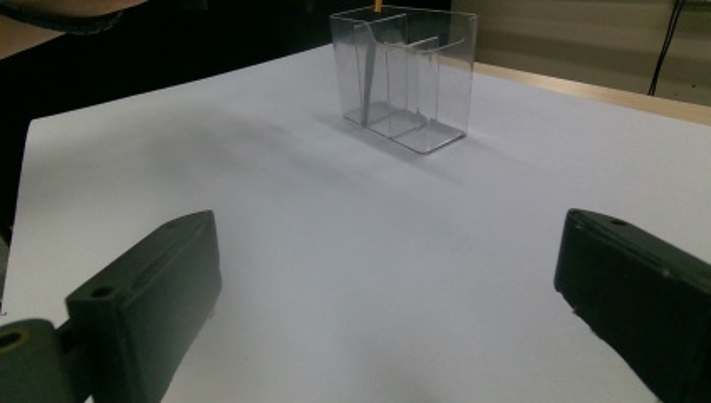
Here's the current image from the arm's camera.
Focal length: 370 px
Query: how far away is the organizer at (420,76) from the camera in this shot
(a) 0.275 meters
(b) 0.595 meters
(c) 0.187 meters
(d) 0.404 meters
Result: (a) 0.275 meters
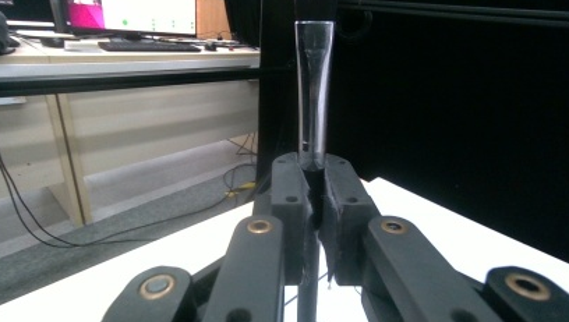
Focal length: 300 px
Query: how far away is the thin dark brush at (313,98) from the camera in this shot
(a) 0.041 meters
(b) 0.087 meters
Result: (b) 0.087 meters
